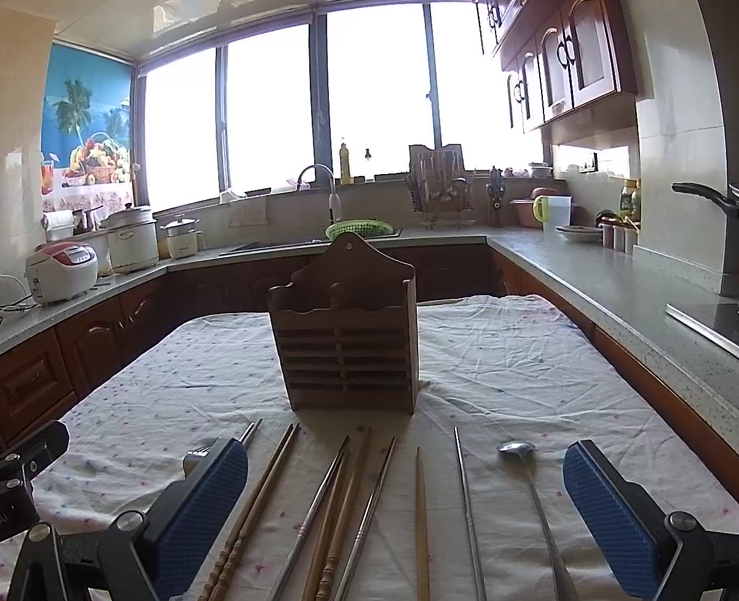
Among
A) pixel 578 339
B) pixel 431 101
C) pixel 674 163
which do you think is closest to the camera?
pixel 578 339

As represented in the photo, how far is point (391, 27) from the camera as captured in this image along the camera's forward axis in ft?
6.137

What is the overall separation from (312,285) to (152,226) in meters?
1.623

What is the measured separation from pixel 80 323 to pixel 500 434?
1.365m

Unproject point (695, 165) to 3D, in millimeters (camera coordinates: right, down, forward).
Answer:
(668, -307, 536)

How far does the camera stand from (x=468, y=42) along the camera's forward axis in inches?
72.18

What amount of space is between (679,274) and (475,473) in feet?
2.364

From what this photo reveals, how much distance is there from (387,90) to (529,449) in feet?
7.148

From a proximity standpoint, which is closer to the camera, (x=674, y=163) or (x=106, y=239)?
(x=674, y=163)

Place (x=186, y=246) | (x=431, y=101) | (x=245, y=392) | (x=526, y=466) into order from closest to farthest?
1. (x=526, y=466)
2. (x=245, y=392)
3. (x=186, y=246)
4. (x=431, y=101)

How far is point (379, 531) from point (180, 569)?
21.1 cm

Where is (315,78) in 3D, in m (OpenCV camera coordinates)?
(-0.348, -1.342, 1.994)

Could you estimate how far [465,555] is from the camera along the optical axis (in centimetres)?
20.4

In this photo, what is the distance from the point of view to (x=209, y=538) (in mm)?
75

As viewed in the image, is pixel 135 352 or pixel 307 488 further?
pixel 135 352

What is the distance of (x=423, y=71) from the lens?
192.7 centimetres

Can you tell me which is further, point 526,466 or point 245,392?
point 245,392

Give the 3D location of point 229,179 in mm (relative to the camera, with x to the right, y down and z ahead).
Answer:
(-901, -777, 2228)

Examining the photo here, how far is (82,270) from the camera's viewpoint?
1133 mm

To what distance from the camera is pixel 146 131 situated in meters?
2.170

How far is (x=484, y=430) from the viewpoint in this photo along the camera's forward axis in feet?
1.114

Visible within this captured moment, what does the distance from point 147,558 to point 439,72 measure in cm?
237.4

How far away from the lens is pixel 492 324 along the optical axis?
60.9 cm
